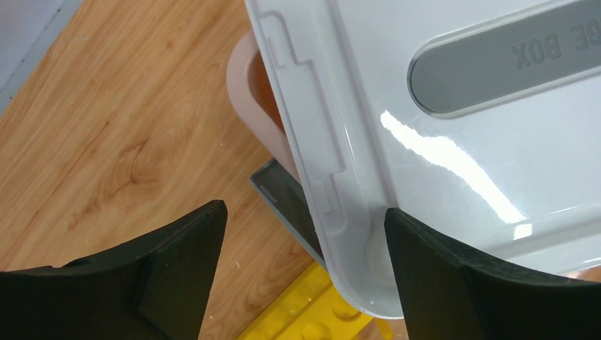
Prompt: Which direction and how far sideways to align the fingertips with the white lid, in centimeters?
Response: 8.8 centimetres to the right.

Prompt: How much further along its pointing direction must the tool tip go to reach the level of the white lid, in centimeters?
Response: 1.5 centimetres.

